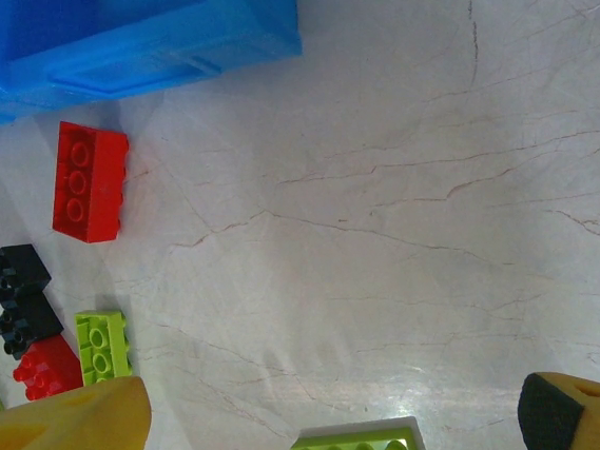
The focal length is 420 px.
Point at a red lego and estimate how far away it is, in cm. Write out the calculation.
Location: (93, 155)
Edges: (82, 241), (95, 130)
Size in the image = √((95 − 82)² + (241 − 130)²) = 112 px
Real size ≈ 6.4 cm
Distance = focal length × real size ÷ size in the image = 420 × 6.4 ÷ 112 = 24.0 cm
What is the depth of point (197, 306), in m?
0.237
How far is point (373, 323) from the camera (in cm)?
19.5
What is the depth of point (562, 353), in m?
0.165
